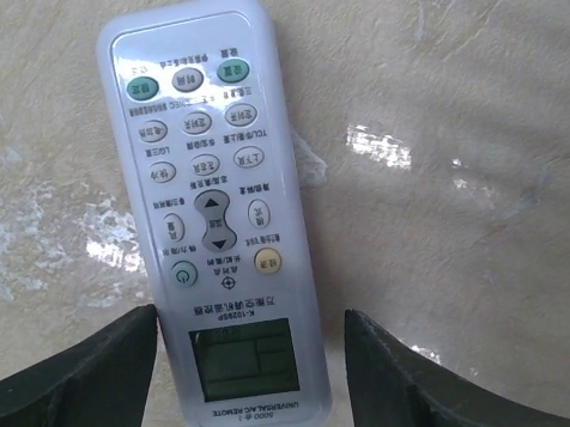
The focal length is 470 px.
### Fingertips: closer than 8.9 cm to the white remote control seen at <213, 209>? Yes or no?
yes

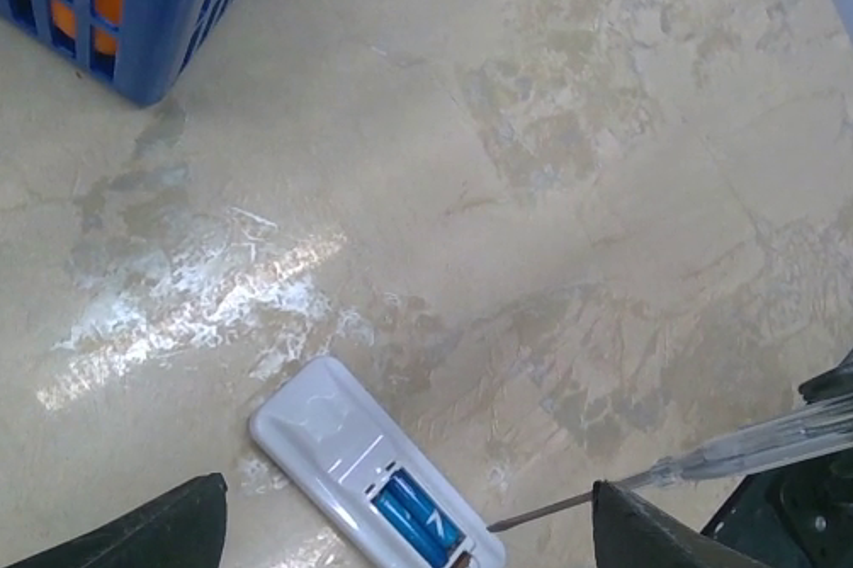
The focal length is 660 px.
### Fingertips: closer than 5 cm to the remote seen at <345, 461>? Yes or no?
no

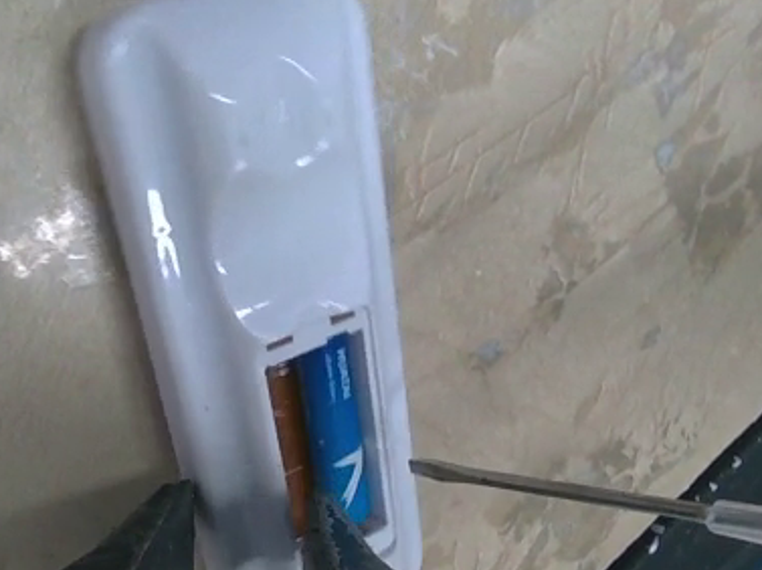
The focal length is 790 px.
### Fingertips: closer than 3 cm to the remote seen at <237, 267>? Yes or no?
no

